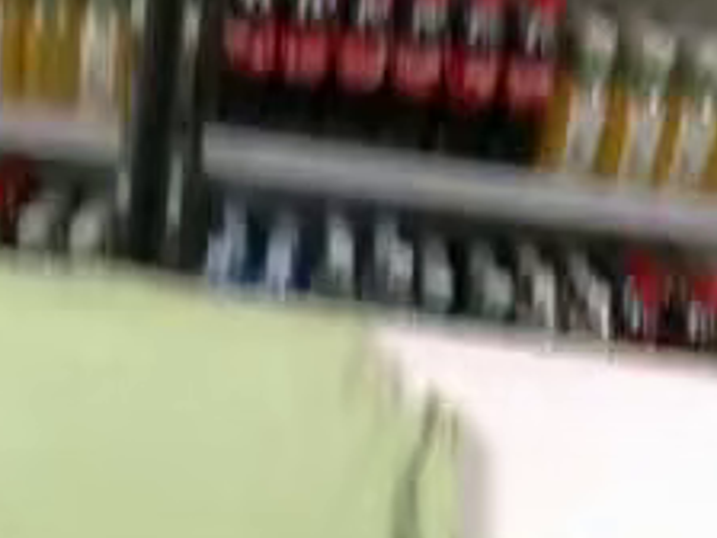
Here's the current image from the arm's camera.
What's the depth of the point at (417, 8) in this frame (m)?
1.32 meters or so.
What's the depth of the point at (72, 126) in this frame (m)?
1.40 meters or so.
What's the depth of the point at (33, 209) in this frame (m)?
1.31 meters or so.
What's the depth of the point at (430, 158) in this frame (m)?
1.37 meters or so.
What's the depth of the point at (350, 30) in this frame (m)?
1.32 meters or so.
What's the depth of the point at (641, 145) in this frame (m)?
1.37 meters or so.
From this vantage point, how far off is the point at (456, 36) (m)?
Approximately 1.34 meters.
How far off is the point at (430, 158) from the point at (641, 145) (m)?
roughly 0.26 meters
